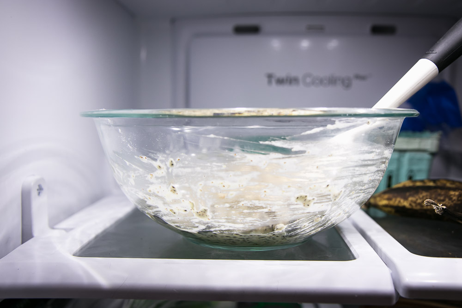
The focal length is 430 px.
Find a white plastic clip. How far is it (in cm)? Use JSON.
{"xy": [33, 208], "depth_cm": 38.4}
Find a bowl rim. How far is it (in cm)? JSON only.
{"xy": [246, 112], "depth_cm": 29.1}
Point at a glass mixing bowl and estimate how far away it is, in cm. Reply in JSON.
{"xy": [248, 168], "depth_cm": 31.6}
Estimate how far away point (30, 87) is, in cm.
39.3
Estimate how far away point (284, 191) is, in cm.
31.7
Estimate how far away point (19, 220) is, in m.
0.38
